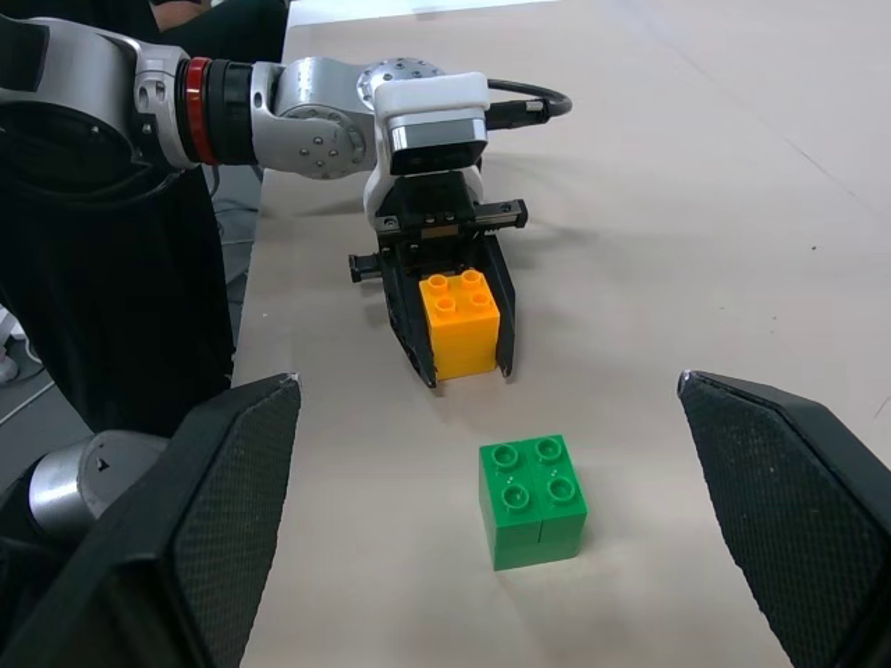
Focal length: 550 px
At its longest, the yellow-orange cube near [460, 305] measures roughly 5 centimeters.
The physical width of the yellow-orange cube near [460, 305] comes out to 3 centimeters.
In this image, the depth of the yellow-orange cube near [460, 305] is roughly 24 centimeters.
